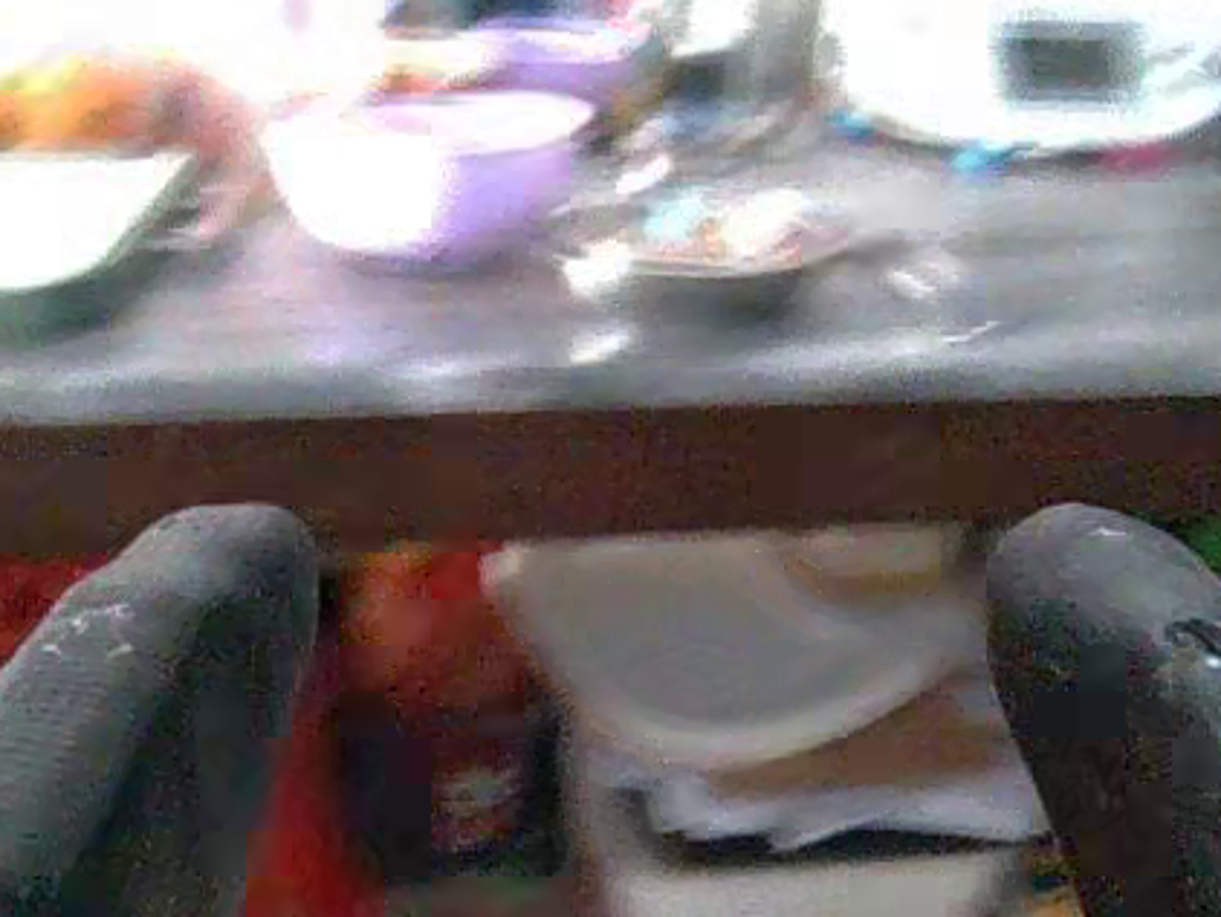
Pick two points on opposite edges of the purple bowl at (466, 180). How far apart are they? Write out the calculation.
Physical span: about 13.9 cm
Opposite edges: (276, 180), (574, 180)
Span in pixels = 574 - 276 = 298 px
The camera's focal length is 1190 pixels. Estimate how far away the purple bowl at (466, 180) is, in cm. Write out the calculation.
Depth = focal length * physical span / span in pixels = 1190 * 13.9 / 298 = 55.5 cm
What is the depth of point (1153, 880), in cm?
7.5
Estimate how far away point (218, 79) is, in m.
0.74
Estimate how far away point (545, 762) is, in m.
1.11
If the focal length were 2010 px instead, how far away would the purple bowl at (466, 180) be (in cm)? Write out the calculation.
Depth = focal length * physical span / span in pixels = 2010 * 13.9 / 298 = 93.8 cm
